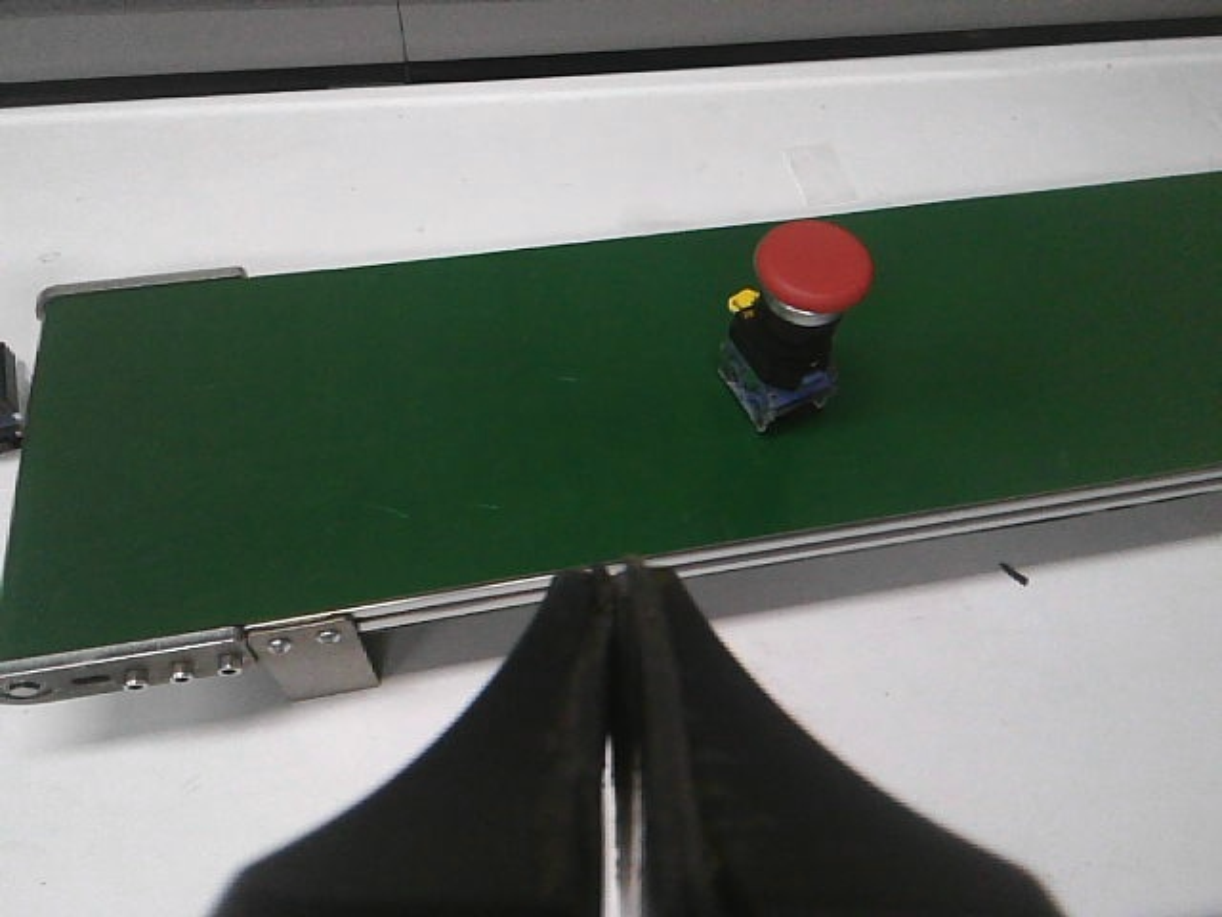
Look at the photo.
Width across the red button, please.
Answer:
About 1.4 inches, judging by the image.
